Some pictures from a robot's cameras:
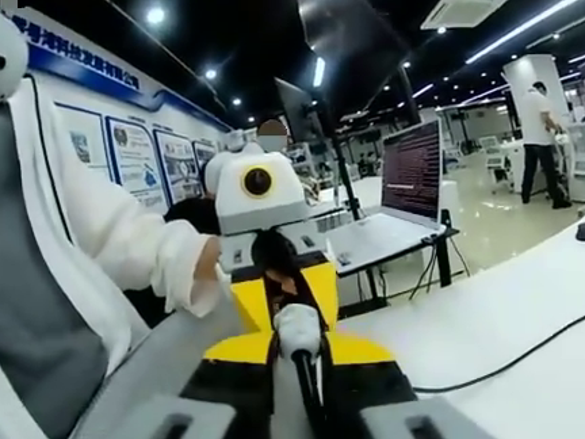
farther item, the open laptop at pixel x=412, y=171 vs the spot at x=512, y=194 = The spot at x=512, y=194.
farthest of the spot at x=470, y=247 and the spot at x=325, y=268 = The spot at x=470, y=247.
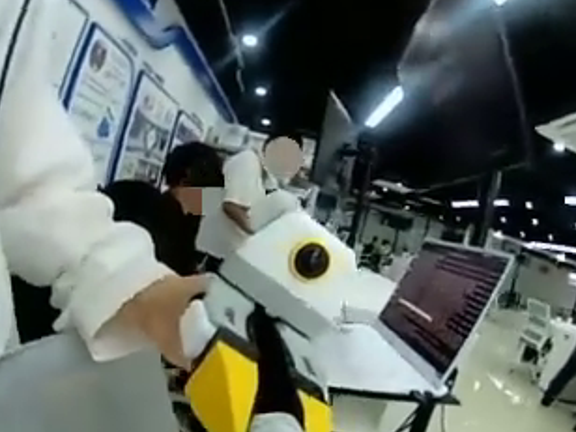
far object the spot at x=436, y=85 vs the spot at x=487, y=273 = The spot at x=436, y=85.
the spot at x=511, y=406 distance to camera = 2.86 m.
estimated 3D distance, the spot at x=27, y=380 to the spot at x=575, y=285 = 6.43 m.
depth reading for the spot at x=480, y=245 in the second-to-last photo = 2.38 m.
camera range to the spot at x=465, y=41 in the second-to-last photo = 3.44 m.
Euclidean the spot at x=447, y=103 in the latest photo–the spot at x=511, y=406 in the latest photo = 3.39 m.
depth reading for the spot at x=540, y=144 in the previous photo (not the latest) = 2.36 m.
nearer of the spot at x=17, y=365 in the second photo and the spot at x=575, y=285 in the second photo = The spot at x=17, y=365 in the second photo.
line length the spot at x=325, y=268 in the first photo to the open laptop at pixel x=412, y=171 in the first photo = 0.60 m.
